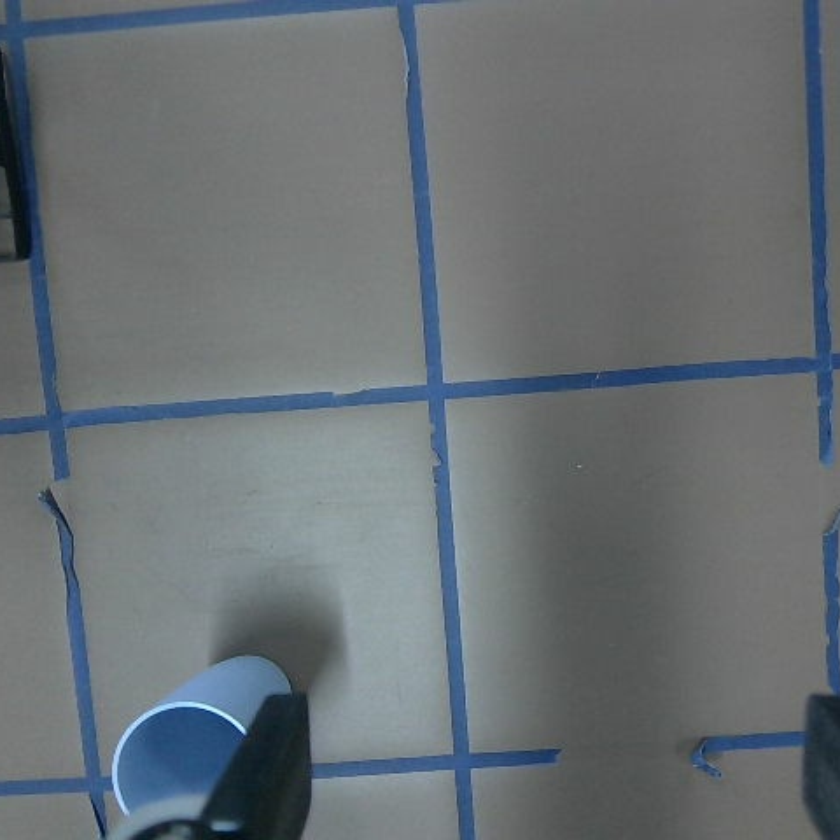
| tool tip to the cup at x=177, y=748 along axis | 29.5 centimetres |
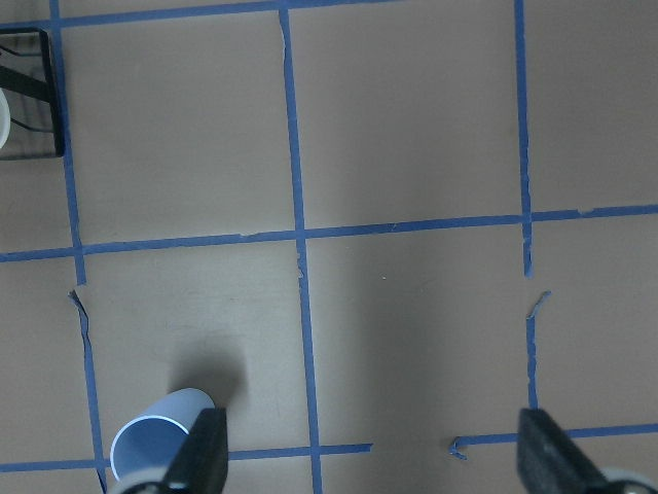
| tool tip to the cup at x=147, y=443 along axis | 29.5 centimetres |
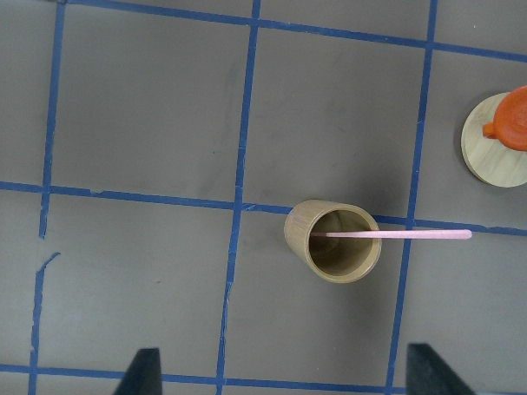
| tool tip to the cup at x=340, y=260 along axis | 31.7 centimetres |
